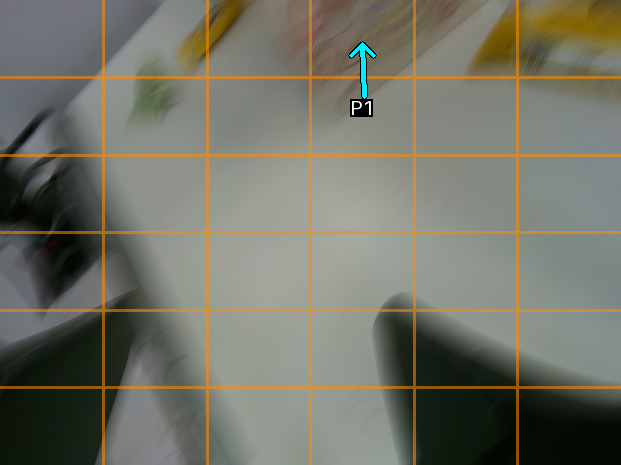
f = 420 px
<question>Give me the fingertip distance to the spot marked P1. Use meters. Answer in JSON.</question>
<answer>{"estimate_m": 0.340}</answer>
